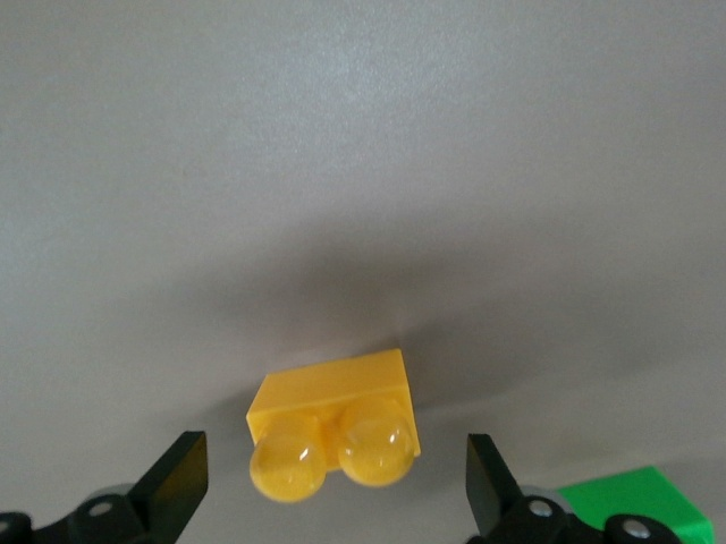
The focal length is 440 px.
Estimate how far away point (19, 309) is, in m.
0.188
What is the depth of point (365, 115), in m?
0.174
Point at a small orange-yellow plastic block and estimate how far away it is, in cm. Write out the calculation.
Position in the image: (321, 418)
Endpoints: (255, 442), (413, 412)
Span in pixels = √((413 - 255)² + (442 - 412)²) = 161 px
True span ≈ 5.6 cm
Depth = focal length × true span / span in pixels = 440 × 5.6 / 161 = 15.3 cm
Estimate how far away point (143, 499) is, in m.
0.112
